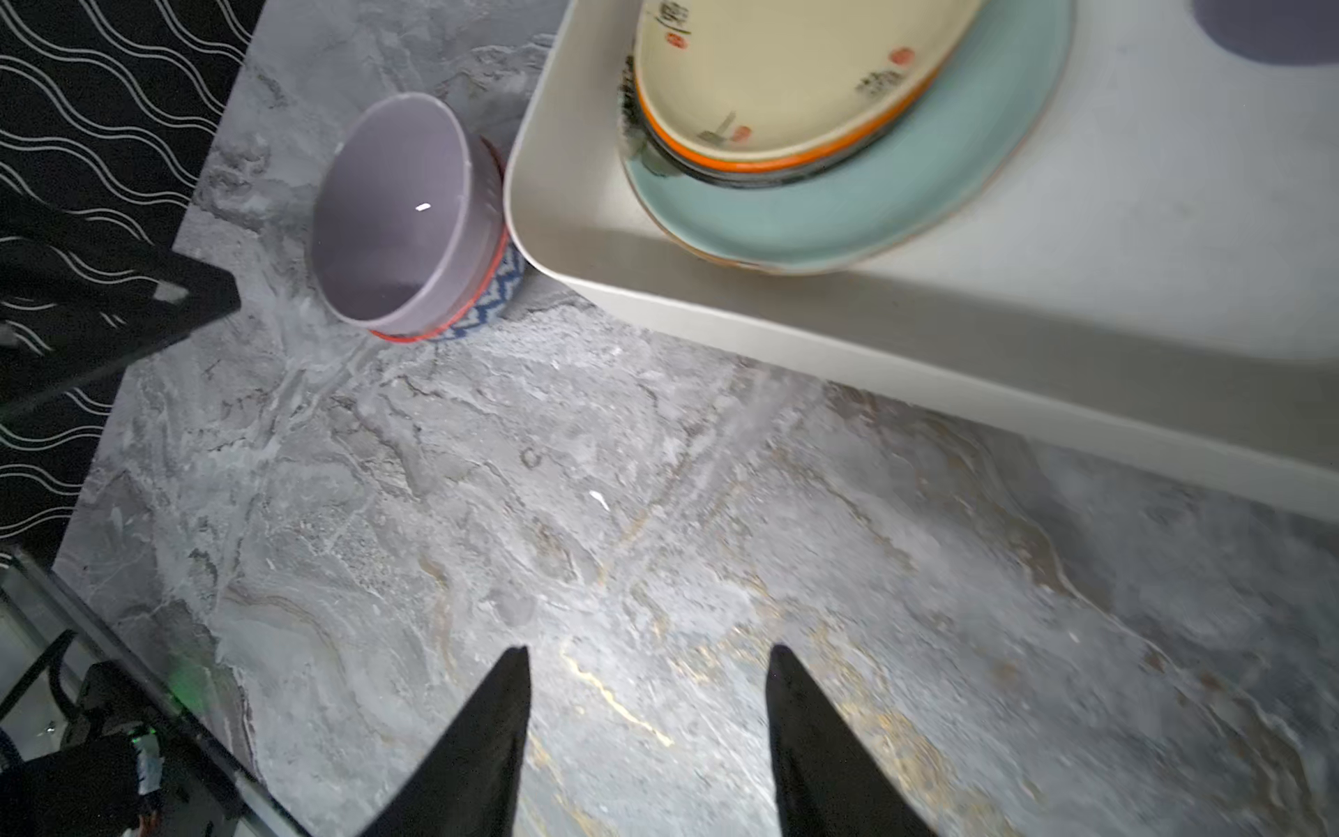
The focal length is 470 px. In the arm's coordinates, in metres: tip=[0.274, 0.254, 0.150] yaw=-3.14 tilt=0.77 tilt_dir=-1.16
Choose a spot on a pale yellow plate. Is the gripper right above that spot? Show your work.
Pale yellow plate: at (769, 82)
Going straight down, the gripper lands at: (747, 585)
Error right in the image ~ 0.027 m
Error up in the image ~ 0.216 m
Image right, in the arm's axes = (cos(yaw), sin(yaw)) = (cos(-3.14), sin(-3.14)) = (-1.000, -0.002)
Image up, in the arm's axes = (-sin(yaw), cos(yaw)) = (0.002, -1.000)
Move = error right * image right + error up * image up = 0.027 * (-1.000, -0.002) + 0.216 * (0.002, -1.000) = (-0.027, -0.216) m
Target = tip + move = (0.274, 0.254) + (-0.027, -0.216) = (0.247, 0.038) m
Length of the move = sqrt((-0.027)**2 + (-0.216)**2) = 0.218 m
Lined up (within 0.02 m)? 0.218 >= 0.02, so no
